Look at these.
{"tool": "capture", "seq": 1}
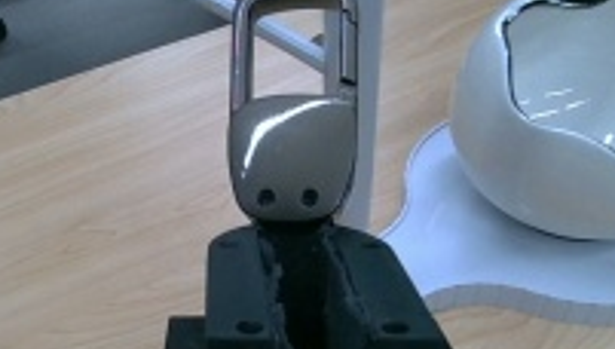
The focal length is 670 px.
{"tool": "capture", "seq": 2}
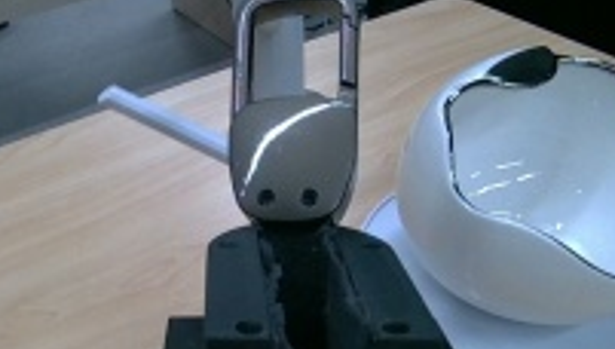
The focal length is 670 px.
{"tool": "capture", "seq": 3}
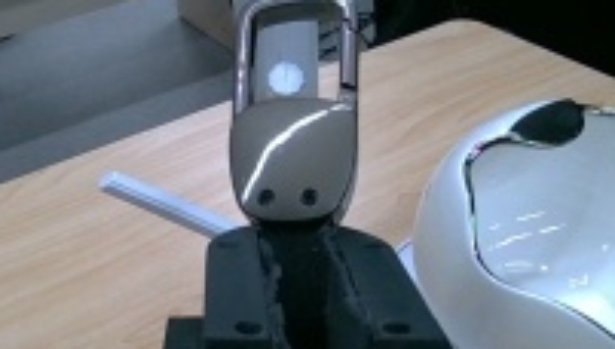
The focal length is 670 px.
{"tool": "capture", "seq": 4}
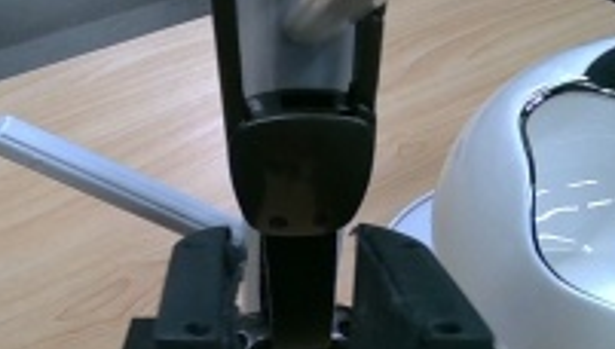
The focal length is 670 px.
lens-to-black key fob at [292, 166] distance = 8.9 cm
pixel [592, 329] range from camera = 18.9 cm
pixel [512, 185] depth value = 20.4 cm
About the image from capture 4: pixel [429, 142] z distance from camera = 37.7 cm
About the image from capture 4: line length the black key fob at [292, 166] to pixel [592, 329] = 13.6 cm
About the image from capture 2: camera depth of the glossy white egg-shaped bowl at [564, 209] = 36.8 cm
